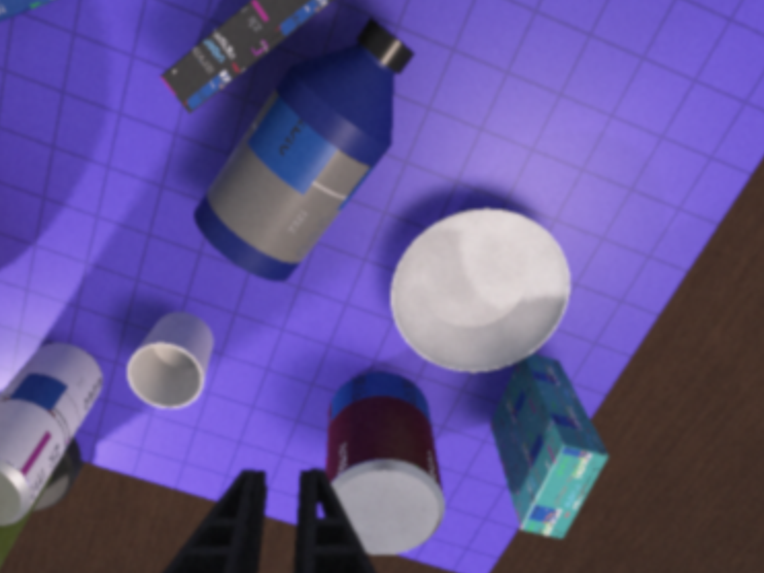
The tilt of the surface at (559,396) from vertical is 0 degrees.
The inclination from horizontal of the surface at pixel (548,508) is 0 degrees.
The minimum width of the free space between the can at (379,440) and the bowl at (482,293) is 1.2 inches.
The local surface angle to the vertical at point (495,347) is 40 degrees.
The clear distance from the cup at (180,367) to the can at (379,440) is 3.5 inches.
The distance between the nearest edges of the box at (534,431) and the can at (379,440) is 1.8 inches.
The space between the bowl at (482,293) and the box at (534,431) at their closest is 0.5 inches.
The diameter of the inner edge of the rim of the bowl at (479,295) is 4.3 inches.
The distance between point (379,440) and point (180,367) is 6.3 inches.
